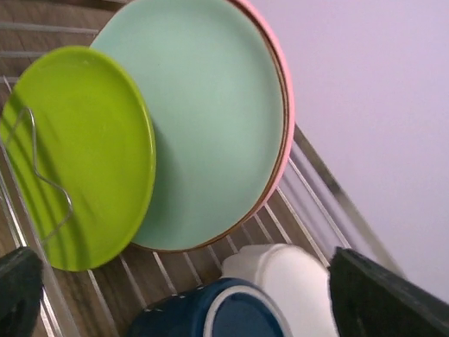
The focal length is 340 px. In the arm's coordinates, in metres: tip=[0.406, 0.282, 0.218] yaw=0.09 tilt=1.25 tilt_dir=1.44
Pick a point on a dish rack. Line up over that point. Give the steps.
Dish rack: pixel (1, 22)
Where the gripper would land: (79, 333)
Offset right in the picture ≈ -0.126 m
Offset up in the picture ≈ 0.314 m
Picture right, in the arm's axes = (cos(yaw), sin(yaw)) = (cos(0.09), sin(0.09)) = (0.996, 0.090)
Picture up, in the arm's axes = (-sin(yaw), cos(yaw)) = (-0.090, 0.996)
Move = offset right · picture right + offset up · picture up = -0.126 · (0.996, 0.090) + 0.314 · (-0.090, 0.996) = (-0.154, 0.301) m
New position = tip + move = (0.406, 0.282) + (-0.154, 0.301) = (0.252, 0.583) m
Distance to move = √((-0.154)² + 0.301²) = 0.338 m
Lined up before moving (within 0.02 m)? 0.338 ≥ 0.02, so no
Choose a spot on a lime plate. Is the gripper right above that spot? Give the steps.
Lime plate: pixel (94, 140)
Where the gripper would land: (79, 333)
Offset right in the picture ≈ -0.014 m (measured in the arm's xy plane; from this camera angle, the point appears right of the landing spot)
Offset up in the picture ≈ 0.115 m
Picture right, in the arm's axes = (cos(yaw), sin(yaw)) = (cos(0.09), sin(0.09)) = (0.996, 0.090)
Picture up, in the arm's axes = (-sin(yaw), cos(yaw)) = (-0.090, 0.996)
Move = offset right · picture right + offset up · picture up = -0.014 · (0.996, 0.090) + 0.115 · (-0.090, 0.996) = (-0.024, 0.113) m
New position = tip + move = (0.406, 0.282) + (-0.024, 0.113) = (0.382, 0.395) m
Distance to move = √((-0.024)² + 0.113²) = 0.116 m
Lined up (within 0.02 m)? 0.116 ≥ 0.02, so no
